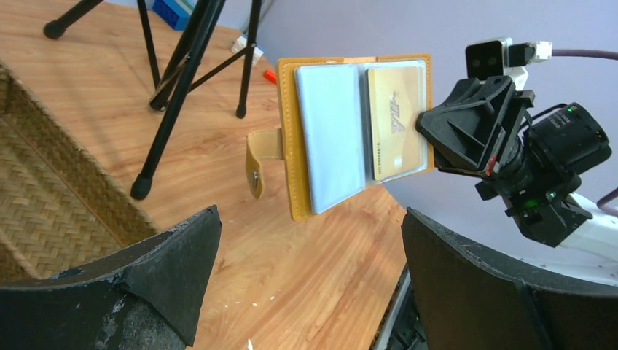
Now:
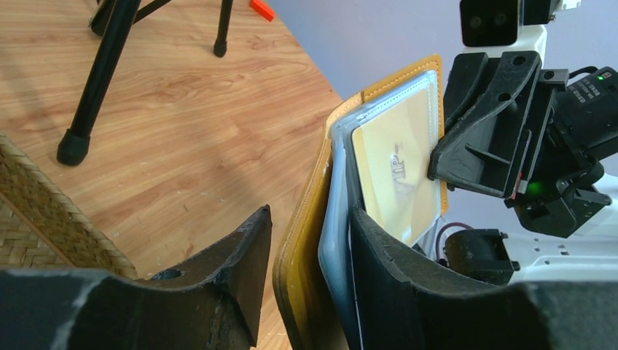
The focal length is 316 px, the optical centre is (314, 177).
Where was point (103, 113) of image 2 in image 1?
[159, 163]
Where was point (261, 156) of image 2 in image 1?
[276, 193]
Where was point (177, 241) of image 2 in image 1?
hidden
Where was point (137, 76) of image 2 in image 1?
[181, 136]
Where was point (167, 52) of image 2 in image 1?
[201, 118]
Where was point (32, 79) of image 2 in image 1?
[114, 143]
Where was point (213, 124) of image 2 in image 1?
[237, 169]
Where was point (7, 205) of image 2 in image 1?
[102, 224]
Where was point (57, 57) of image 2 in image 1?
[129, 126]
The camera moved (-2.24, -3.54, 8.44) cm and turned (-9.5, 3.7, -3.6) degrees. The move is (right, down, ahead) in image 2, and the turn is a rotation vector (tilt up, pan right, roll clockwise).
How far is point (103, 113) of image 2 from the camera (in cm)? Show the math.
Same point in image 1: (159, 163)
Lens distortion: small
Corrected for the turn = (159, 163) rotated by (9.5, -3.7, 3.6) degrees = (132, 97)
Parallax in x = 132 − 103 = 29 px
Pixels from centre = 132 − 314 = -182 px
Depth = (focal length × move right − pixels from centre × move ahead) / parallax = (316 × (-2.24) − (-182) × 8.44) / 29 = (-707.84 − (-1536.08)) / 29 = 828.24 / 29 = 28.6 cm
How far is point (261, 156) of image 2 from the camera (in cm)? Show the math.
Same point in image 1: (276, 193)
Lens distortion: small
Corrected for the turn = (276, 193) rotated by (9.5, -3.7, 3.6) degrees = (255, 137)
Parallax in y = 137 − 156 = -19 px
Pixels from centre = 137 − 177 = -40 px
Depth = (focal length × move down − pixels from centre × move ahead) / parallax = (316 × (-3.54) − (-40) × 8.44) / (-19) = (-1118.64 − (-337.6)) / (-19) = -781.04 / (-19) = 41.1 cm
